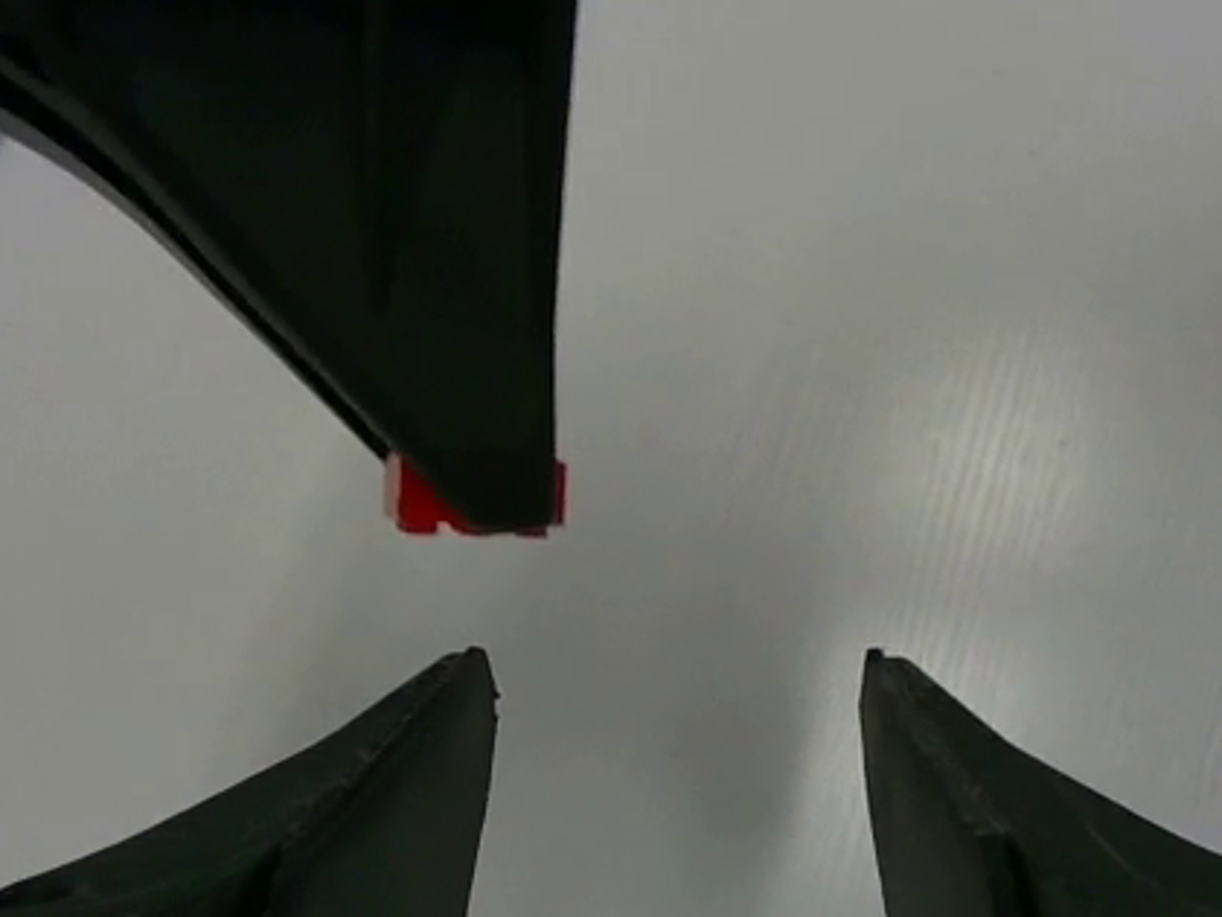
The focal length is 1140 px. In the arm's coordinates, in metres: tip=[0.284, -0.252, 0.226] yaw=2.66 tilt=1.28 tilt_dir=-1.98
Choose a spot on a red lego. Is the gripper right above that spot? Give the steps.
Red lego: at (417, 505)
Going straight down, the gripper lands at: (861, 878)
Offset right in the picture ≈ -0.035 m
Offset up in the picture ≈ 0.027 m
Picture right, in the arm's axes = (cos(yaw), sin(yaw)) = (cos(2.66), sin(2.66)) = (-0.886, 0.463)
Picture up, in the arm's axes = (-sin(yaw), cos(yaw)) = (-0.463, -0.886)
Move = offset right × picture right + offset up × picture up = -0.035 × (-0.886, 0.463) + 0.027 × (-0.463, -0.886) = (0.019, -0.040) m
Goal = tip + move = (0.284, -0.252) + (0.019, -0.040) = (0.303, -0.292) m
Distance to move = √(0.019² + (-0.040)²) = 0.044 m
Lined up (within 0.02 m)? 0.044 ≥ 0.02, so no
